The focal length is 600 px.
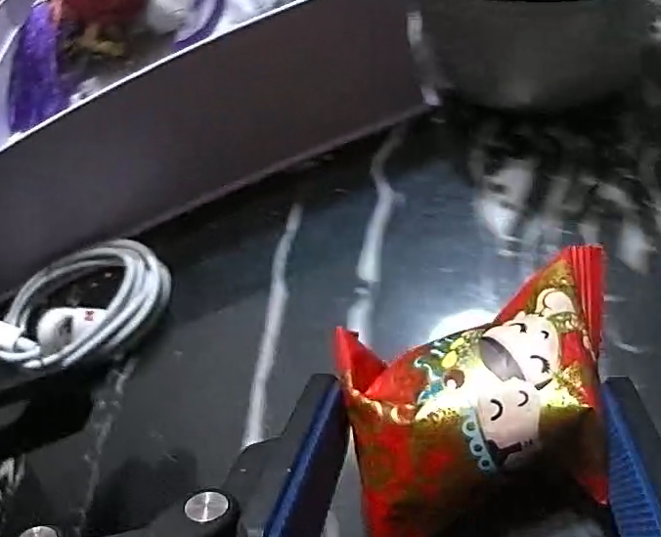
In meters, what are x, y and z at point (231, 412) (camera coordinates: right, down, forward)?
(-0.029, 0.040, 0.165)

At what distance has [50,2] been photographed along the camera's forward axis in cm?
29.8

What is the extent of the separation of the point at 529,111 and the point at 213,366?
130 millimetres

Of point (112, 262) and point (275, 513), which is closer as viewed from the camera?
point (275, 513)

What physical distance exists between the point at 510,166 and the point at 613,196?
0.04m

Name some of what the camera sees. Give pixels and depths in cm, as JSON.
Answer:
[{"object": "metal bowl", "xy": [532, 42], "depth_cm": 15.5}]

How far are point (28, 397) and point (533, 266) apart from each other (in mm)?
139

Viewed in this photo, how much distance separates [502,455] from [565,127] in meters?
0.12

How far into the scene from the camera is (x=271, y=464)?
3.68 inches

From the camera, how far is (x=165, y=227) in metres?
0.22

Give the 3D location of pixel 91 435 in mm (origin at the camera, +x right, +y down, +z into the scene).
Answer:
(-78, 53, 177)

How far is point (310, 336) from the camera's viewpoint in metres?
0.17

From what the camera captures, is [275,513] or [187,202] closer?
[275,513]

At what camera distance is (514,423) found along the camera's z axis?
0.337ft

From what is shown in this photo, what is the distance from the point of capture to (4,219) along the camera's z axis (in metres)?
0.20

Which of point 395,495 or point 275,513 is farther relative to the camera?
point 395,495

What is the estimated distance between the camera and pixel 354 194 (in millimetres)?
198

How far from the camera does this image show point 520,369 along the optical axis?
10.6 cm
